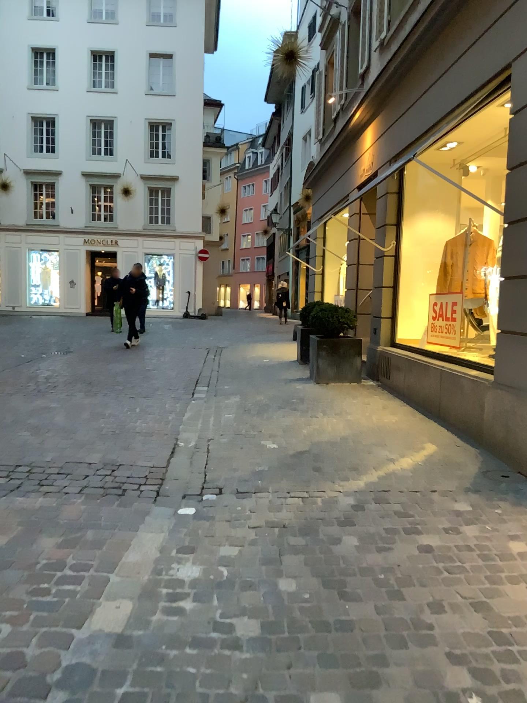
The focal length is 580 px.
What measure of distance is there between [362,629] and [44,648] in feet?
3.66

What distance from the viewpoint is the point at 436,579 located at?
2.49m

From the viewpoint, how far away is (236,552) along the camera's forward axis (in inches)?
109

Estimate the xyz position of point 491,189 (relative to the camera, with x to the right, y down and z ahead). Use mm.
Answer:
(1728, -1164, 4414)

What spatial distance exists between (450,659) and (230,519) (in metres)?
1.43

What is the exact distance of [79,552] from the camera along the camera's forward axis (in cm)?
266

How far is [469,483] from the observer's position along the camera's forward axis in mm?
3727

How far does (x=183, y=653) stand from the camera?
1982 mm

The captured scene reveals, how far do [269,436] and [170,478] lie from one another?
1.22m

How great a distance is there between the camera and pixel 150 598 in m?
2.32

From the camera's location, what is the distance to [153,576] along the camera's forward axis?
249 centimetres

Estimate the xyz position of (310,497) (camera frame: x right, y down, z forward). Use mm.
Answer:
(285, 915, 3492)

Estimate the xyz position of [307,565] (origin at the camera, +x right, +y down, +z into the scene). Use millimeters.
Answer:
(203, 999, 2633)

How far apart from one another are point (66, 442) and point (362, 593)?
9.08ft

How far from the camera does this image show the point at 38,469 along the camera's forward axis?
377 centimetres

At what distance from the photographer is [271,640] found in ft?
6.80
